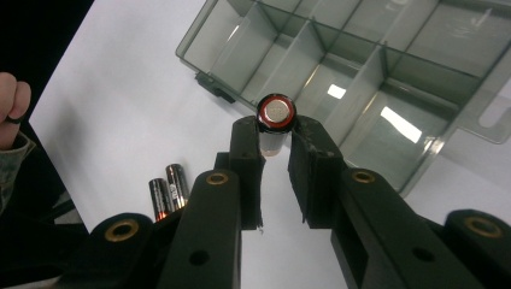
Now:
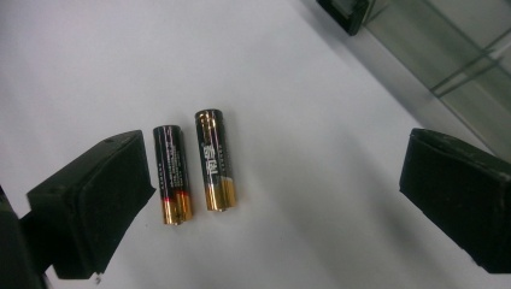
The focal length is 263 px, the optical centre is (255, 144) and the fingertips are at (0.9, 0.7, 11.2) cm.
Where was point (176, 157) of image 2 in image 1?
[160, 195]
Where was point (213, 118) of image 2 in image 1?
[173, 168]
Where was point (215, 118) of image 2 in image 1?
[174, 168]
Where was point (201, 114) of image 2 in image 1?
[168, 168]
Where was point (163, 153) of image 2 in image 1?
[153, 194]
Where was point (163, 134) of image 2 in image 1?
[152, 184]
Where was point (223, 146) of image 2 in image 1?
[180, 182]
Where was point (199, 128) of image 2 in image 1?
[168, 176]
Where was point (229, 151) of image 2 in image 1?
[186, 185]
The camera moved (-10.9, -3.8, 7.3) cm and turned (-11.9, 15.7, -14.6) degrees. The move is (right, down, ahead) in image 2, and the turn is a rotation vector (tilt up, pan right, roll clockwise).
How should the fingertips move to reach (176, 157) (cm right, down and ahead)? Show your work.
Match in image 1: (160, 195)
Lens distortion: small
Without the rotation = (160, 195) rotated by (11.9, -15.7, 14.6) degrees = (64, 104)
Parallax in x = 64 − 176 = -112 px
Pixels from centre = 64 − 255 = -191 px
Depth = (focal length × move right − pixels from centre × move ahead) / parallax = (263 × (-10.9) − (-191) × 7.3) / (-112) = (-2866.7 − (-1394.3)) / (-112) = -1472.4 / (-112) = 13.1 cm
Right of the camera = (x − centre x) × depth / focal length = (176 − 255) × 13.1 / 263 = -3.9 cm
Down from the camera = (y − centre y) × depth / focal length = (157 − 144) × 13.1 / 263 = 0.6 cm
From the fingertips = (right, down, depth) − fingertips = (-3.9, 0.6, 13.1) − (0.9, 0.7, 11.2) = (-4.8, -0.1, 1.9) cm
Would closing now pinch that exact spot? no
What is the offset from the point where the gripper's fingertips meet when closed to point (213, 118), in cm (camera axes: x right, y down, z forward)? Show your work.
Match in image 1: (173, 168)
Lens distortion: small
Without the rotation = (173, 168) rotated by (11.9, -15.7, 14.6) degrees = (86, 78)
Parallax in x = 86 − 213 = -127 px
Pixels from centre = 86 − 255 = -169 px
Depth = (focal length × move right − pixels from centre × move ahead) / parallax = (263 × (-10.9) − (-169) × 7.3) / (-127) = (-2866.7 − (-1233.7)) / (-127) = -1633 / (-127) = 12.9 cm
Right of the camera = (x − centre x) × depth / focal length = (213 − 255) × 12.9 / 263 = -2.1 cm
Down from the camera = (y − centre y) × depth / focal length = (118 − 144) × 12.9 / 263 = -1.3 cm
From the fingertips = (right, down, depth) − fingertips = (-2.1, -1.3, 12.9) − (0.9, 0.7, 11.2) = (-3.0, -2.0, 1.7) cm
Would closing now pinch that exact spot? no
